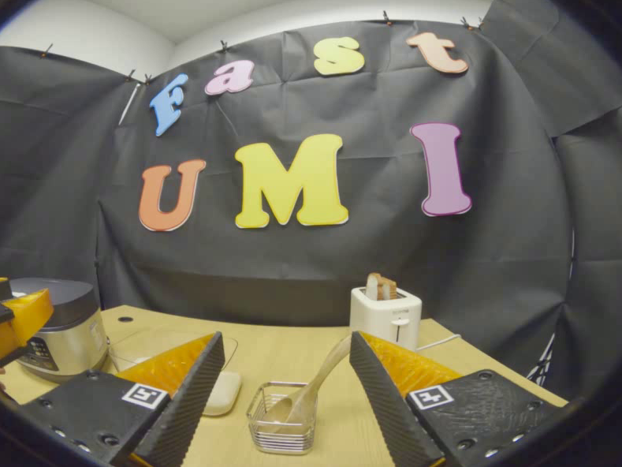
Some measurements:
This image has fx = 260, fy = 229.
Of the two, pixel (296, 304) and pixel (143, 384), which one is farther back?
Pixel (296, 304) is farther.
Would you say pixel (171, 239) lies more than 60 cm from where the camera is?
Yes
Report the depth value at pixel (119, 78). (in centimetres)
Somewhere near 94.4 cm.
